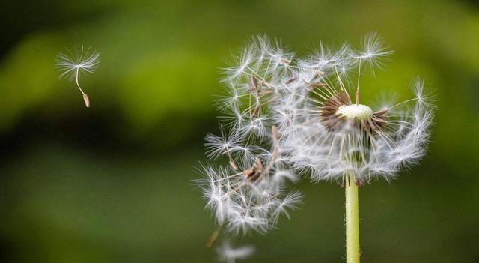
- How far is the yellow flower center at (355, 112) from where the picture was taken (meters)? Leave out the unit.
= 0.225
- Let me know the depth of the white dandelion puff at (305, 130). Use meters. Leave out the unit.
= 0.246
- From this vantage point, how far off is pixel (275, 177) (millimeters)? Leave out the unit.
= 243
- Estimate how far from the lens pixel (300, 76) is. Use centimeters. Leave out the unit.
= 25.8
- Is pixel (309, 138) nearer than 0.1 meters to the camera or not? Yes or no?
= No.
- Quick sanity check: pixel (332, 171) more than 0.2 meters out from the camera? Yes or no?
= Yes.
